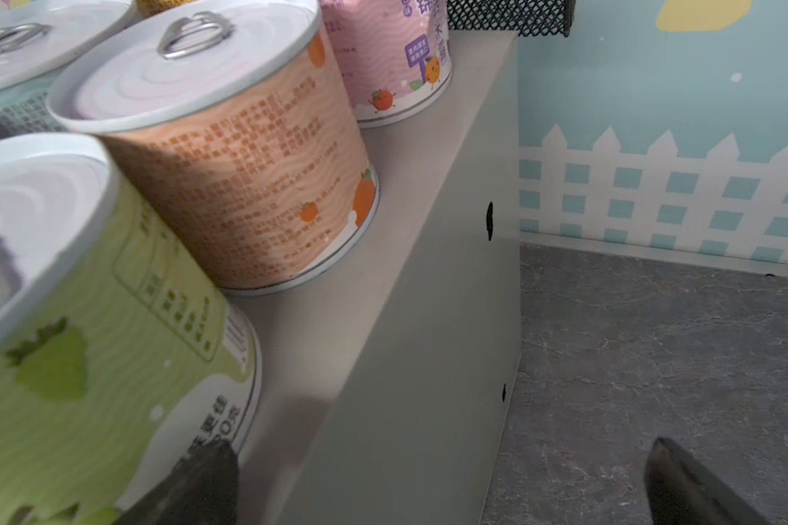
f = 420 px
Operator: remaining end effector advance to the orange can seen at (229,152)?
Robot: 4.0 centimeters.
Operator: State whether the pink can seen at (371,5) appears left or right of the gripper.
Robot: Left.
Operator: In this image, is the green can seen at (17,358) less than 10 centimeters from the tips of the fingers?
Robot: Yes.
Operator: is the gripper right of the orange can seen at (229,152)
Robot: Yes.
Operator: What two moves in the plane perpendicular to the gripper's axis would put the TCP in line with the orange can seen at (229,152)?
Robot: 5.1 centimeters to the left / 5.7 centimeters up.
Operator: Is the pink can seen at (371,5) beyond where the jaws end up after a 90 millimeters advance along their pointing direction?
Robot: Yes.
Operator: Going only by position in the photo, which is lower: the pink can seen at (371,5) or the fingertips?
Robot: The fingertips.
